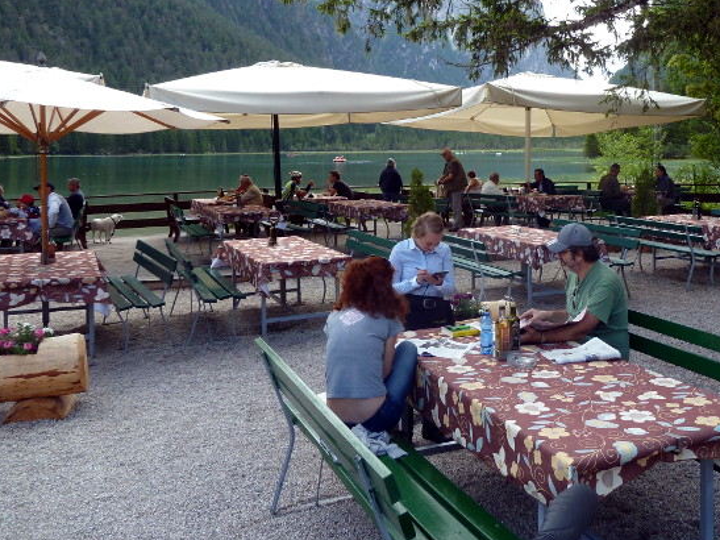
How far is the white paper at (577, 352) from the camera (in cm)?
339.1
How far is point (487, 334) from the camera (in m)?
3.45
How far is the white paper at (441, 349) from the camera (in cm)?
360.5
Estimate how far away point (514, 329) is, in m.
3.39
